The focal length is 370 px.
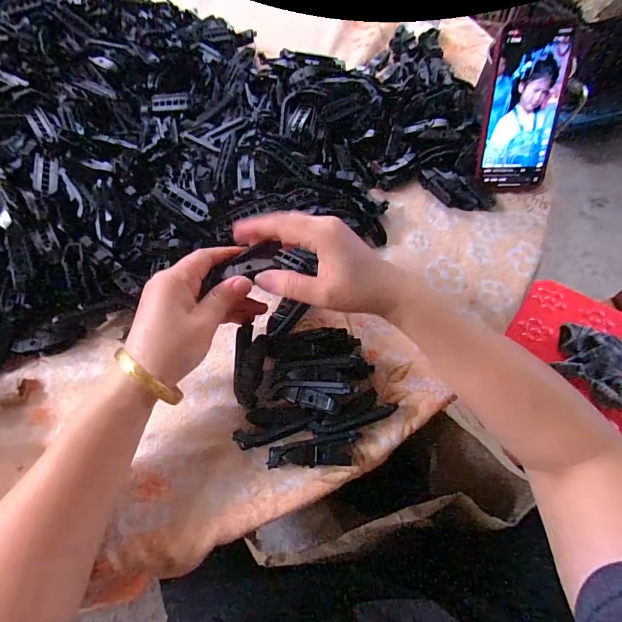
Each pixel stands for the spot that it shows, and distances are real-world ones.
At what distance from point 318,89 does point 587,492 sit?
473 mm

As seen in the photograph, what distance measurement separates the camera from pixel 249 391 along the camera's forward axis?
305 mm

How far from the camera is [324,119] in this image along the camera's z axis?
428 mm

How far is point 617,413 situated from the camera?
1.910 ft

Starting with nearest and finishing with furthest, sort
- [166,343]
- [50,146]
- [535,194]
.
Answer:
[166,343], [50,146], [535,194]

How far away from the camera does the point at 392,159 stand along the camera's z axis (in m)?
0.428

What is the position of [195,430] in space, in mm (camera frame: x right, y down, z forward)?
(-96, 99, 305)

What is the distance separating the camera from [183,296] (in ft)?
0.818

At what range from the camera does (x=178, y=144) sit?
1.363 feet

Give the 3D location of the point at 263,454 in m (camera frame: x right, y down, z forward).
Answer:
(-0.038, 0.116, 0.298)

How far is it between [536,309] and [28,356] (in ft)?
2.473

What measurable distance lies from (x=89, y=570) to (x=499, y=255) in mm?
436

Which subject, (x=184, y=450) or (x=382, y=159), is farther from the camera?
(x=382, y=159)

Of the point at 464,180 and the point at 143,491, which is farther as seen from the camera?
the point at 464,180

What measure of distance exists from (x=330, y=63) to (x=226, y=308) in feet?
1.228

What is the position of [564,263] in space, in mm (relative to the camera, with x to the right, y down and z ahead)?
(780, -147, 1132)

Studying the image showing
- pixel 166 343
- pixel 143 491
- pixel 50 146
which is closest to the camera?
pixel 166 343

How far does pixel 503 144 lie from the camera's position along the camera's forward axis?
400mm

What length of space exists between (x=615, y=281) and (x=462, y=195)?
94.1cm

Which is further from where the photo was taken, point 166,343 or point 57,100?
point 57,100

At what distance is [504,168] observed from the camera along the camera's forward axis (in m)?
0.411

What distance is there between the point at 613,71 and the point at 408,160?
1256mm

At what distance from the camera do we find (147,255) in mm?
358
